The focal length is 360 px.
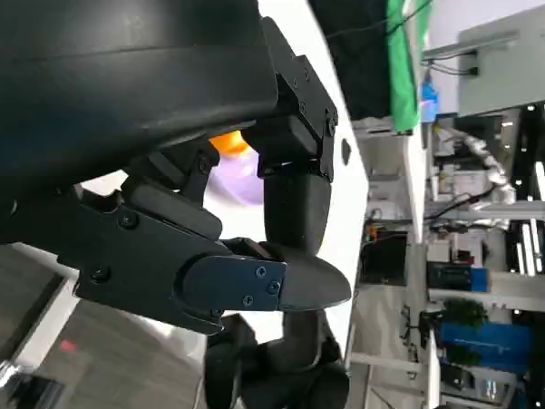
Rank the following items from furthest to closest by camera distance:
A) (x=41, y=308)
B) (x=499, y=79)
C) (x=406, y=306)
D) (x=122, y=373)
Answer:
1. (x=406, y=306)
2. (x=499, y=79)
3. (x=122, y=373)
4. (x=41, y=308)

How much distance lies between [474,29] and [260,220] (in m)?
1.528

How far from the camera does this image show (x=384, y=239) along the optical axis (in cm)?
240.3

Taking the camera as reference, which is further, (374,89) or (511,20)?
(511,20)

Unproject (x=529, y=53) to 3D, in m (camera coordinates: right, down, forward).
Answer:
(0.923, -0.545, 1.244)

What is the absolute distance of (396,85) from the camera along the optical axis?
35.93 inches

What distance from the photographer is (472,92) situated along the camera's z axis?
4.280 ft

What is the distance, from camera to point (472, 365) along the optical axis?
4025 mm

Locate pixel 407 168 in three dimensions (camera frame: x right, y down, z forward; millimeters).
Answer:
(426, -115, 1114)

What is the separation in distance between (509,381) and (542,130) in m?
2.779

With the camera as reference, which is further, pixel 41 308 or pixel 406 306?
pixel 406 306

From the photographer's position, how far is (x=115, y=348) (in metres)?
1.007

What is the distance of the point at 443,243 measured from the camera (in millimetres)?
4465

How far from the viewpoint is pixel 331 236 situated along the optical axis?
626 mm

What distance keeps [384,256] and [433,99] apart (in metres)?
1.293

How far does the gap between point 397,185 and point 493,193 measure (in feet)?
3.453

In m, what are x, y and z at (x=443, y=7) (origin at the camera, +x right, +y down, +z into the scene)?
(0.923, -1.065, 1.879)

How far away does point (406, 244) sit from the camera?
2291 millimetres

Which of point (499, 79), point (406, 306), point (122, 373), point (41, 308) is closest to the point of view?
point (41, 308)

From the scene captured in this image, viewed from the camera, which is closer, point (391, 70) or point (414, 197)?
point (391, 70)

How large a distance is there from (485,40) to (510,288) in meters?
3.636

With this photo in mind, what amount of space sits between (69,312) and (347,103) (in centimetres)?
90.7

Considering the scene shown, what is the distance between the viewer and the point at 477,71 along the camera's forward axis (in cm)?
132.9
